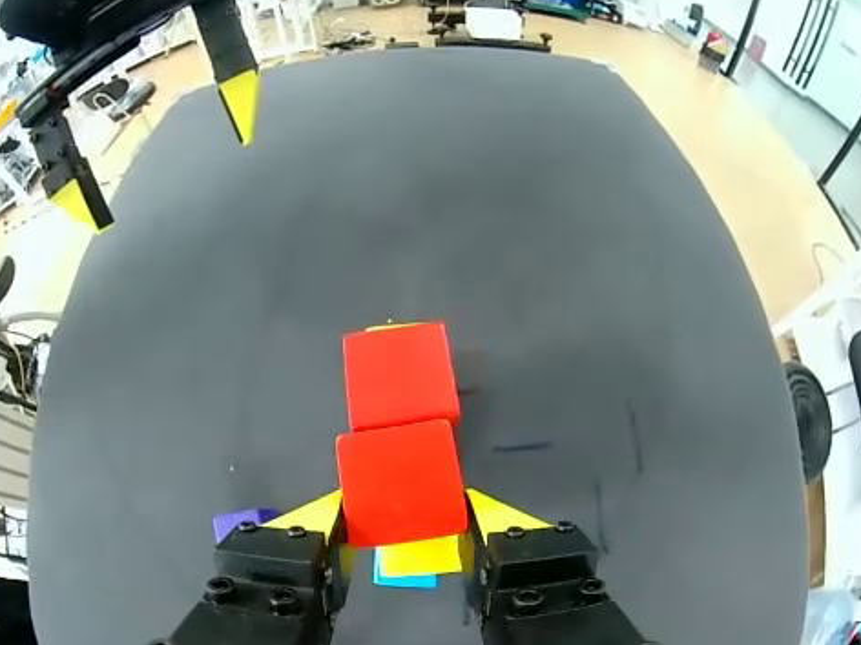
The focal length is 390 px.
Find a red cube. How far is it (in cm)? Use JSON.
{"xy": [402, 487], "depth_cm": 8.7}
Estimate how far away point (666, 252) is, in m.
0.267
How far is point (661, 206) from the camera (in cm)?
28.7
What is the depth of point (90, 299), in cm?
26.8
